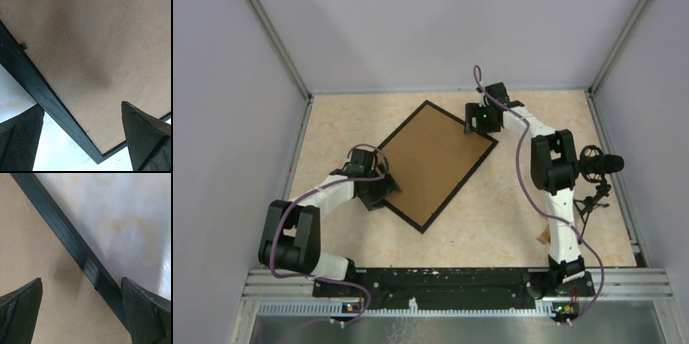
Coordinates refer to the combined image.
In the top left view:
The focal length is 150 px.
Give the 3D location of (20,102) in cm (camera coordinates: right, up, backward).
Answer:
(-5.8, -1.5, -13.6)

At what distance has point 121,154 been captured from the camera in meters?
0.309

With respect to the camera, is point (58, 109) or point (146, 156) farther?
point (58, 109)

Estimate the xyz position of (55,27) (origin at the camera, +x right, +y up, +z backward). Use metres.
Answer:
(-0.022, 0.042, -0.109)

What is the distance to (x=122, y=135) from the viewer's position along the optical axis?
0.250m

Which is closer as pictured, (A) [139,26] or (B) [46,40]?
(B) [46,40]

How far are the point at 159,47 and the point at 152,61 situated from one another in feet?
0.054

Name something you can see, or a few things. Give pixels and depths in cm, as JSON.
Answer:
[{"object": "brown backing", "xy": [113, 53], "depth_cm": 14.6}]

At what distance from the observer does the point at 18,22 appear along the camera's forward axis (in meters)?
0.098

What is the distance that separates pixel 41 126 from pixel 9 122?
0.167 feet

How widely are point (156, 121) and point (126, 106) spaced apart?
0.120 ft

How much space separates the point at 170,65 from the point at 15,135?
7.38 inches

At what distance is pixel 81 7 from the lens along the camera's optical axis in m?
0.109

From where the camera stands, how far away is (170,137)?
0.067 metres

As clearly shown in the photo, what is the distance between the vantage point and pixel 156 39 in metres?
0.158

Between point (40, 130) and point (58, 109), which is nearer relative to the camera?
point (40, 130)

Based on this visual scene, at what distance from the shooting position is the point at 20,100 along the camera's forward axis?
0.136 metres

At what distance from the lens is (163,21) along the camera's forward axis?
14.7 centimetres
